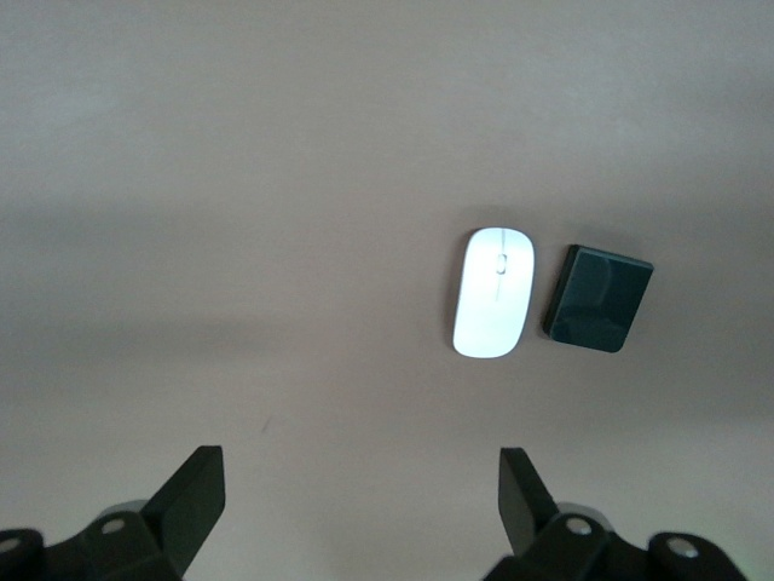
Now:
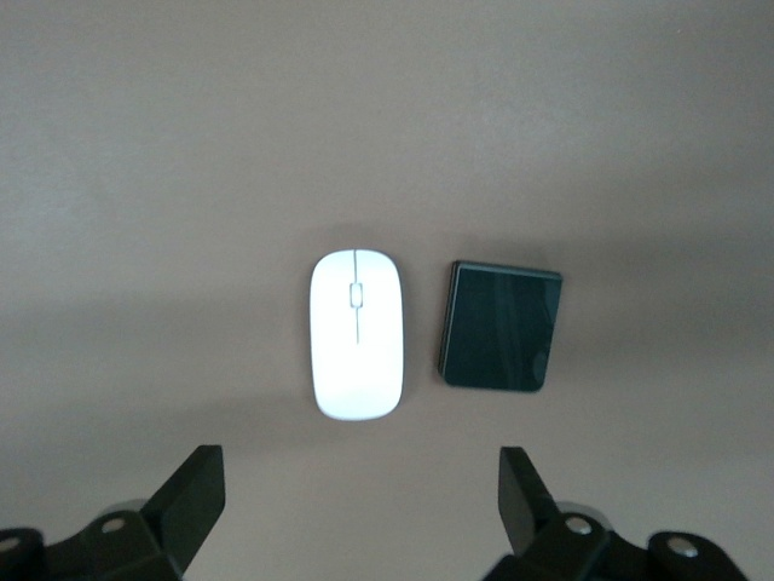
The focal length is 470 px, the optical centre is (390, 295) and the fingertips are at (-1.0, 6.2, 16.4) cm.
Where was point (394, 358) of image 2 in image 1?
[519, 316]
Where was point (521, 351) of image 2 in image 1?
[610, 321]
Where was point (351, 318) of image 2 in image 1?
[495, 281]
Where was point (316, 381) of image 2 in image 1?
[456, 326]
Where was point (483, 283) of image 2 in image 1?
[593, 265]
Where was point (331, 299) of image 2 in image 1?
[482, 265]
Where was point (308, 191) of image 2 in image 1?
[474, 177]
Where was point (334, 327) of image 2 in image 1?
[480, 286]
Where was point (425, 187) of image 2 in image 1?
[561, 183]
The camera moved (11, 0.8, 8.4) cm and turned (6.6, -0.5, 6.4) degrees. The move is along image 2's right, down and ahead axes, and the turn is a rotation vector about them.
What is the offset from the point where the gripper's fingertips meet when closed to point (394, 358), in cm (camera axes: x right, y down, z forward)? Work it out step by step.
Match in image 1: (519, 316)
Lens distortion: small
With the camera's turn undone = (519, 316) rotated by (-6.6, 0.5, -6.4) degrees = (529, 356)
Disparity in x = 529 - 394 = 135 px
Pixels from centre = 529 - 390 = 139 px
Depth = (focal length * move right - pixels from centre * move ahead) / disparity = (470 * 11 - 139 * 8.4) / 135 = (5170 - 1167.6) / 135 = 4002.4 / 135 = 29.6 cm
Right of the camera = (x - centre x) * depth / focal length = (394 - 390) * 29.6 / 470 = 0.3 cm
Down from the camera = (y - centre y) * depth / focal length = (358 - 295) * 29.6 / 470 = 4.0 cm
From the fingertips = (right, down, depth) - fingertips = (0.3, 4.0, 29.6) - (-1.0, 6.2, 16.4) = (1.3, -2.2, 13.2) cm
Is that point where the fingertips would close? no
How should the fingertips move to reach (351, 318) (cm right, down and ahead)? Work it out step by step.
Match in image 1: (495, 281)
Lens distortion: small
With the camera's turn undone = (495, 281) rotated by (-6.6, 0.5, -6.4) degrees = (500, 323)
Disparity in x = 500 - 351 = 149 px
Pixels from centre = 500 - 390 = 110 px
Depth = (focal length * move right - pixels from centre * move ahead) / disparity = (470 * 11 - 110 * 8.4) / 149 = (5170 - 924) / 149 = 4246 / 149 = 28.5 cm
Right of the camera = (x - centre x) * depth / focal length = (351 - 390) * 28.5 / 470 = -2.4 cm
Down from the camera = (y - centre y) * depth / focal length = (318 - 295) * 28.5 / 470 = 1.4 cm
From the fingertips = (right, down, depth) - fingertips = (-2.4, 1.4, 28.5) - (-1.0, 6.2, 16.4) = (-1.4, -4.8, 12.1) cm
Is that point where the fingertips would close? no
